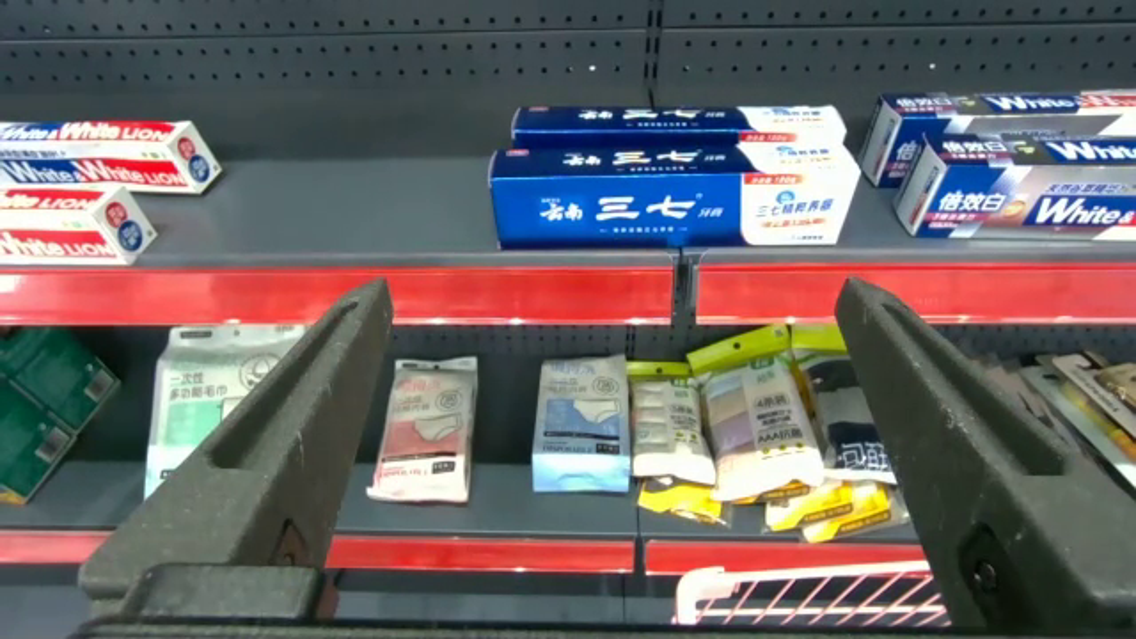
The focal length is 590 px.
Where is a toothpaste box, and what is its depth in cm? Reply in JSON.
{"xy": [148, 157], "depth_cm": 43.7}
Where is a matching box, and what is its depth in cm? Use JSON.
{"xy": [991, 187], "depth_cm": 37.1}
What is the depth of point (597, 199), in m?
0.364
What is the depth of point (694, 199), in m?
0.363
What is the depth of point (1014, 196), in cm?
37.6
